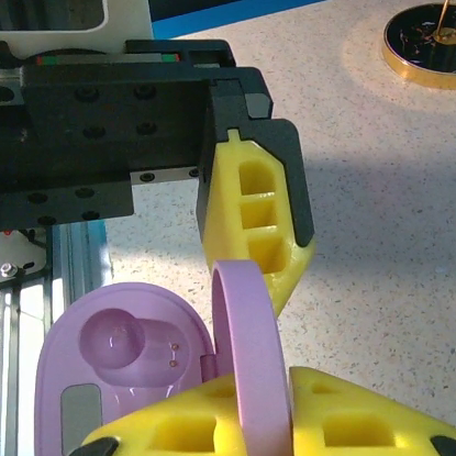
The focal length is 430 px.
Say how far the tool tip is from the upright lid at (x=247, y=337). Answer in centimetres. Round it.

3

